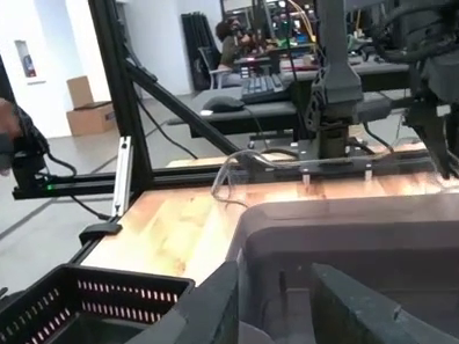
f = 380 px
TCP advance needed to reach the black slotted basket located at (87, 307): 220 mm
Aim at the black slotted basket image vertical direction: Down
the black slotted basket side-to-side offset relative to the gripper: Left: 165 mm
